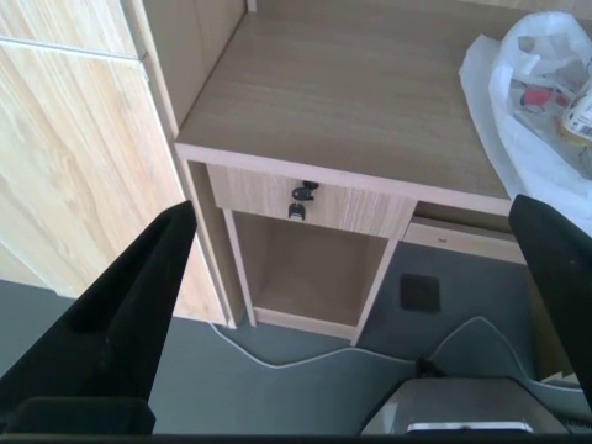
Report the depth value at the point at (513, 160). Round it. Looks like 45 centimetres.
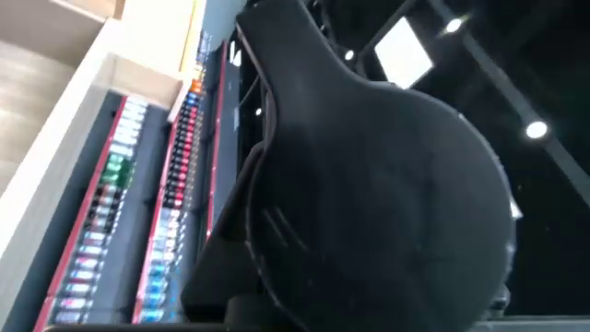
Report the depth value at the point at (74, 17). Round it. Looks like 63 centimetres.
